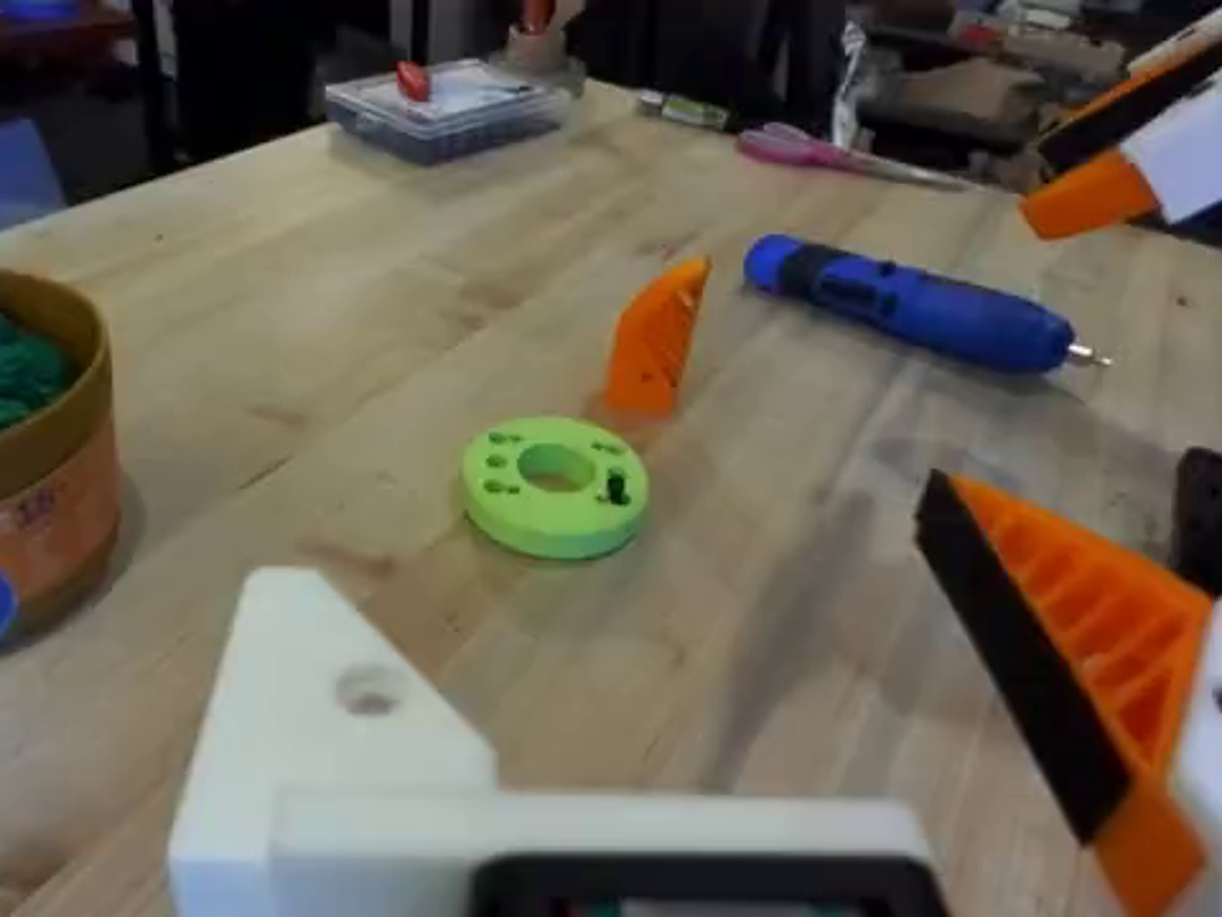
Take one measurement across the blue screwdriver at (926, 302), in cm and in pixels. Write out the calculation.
Actual span ≈ 4.5 cm
Endpoints: (915, 344), (934, 276)
Span in the image = √((934 - 915)² + (344 - 276)²) = 71 px
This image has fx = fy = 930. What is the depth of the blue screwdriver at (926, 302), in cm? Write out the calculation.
Distance = focal length × actual span / span in the image = 930 × 4.5 / 71 = 58.9 cm
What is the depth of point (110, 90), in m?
3.417
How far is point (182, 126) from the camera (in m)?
2.760
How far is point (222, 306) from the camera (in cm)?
56.9
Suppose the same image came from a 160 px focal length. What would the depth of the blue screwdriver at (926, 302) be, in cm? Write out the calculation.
Distance = focal length × actual span / span in the image = 160 × 4.5 / 71 = 10.1 cm
